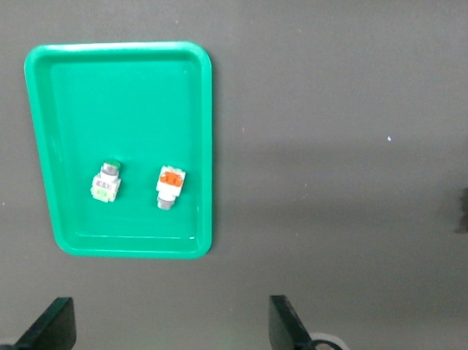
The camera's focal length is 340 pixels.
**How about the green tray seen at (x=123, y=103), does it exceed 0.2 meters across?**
yes

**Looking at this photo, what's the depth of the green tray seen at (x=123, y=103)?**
Looks like 50.1 centimeters.

